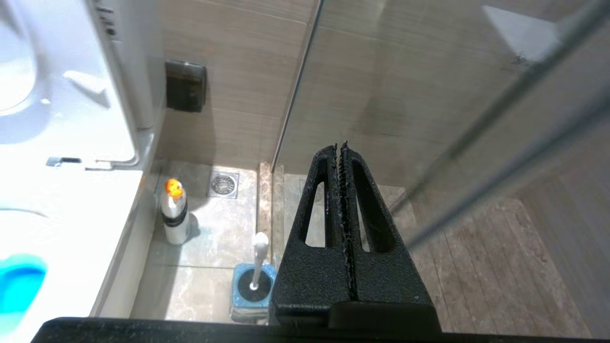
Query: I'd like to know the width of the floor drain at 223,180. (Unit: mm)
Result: Around 92 mm
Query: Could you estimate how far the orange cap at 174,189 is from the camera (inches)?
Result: Around 27.9 in
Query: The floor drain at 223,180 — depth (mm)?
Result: Around 1073 mm
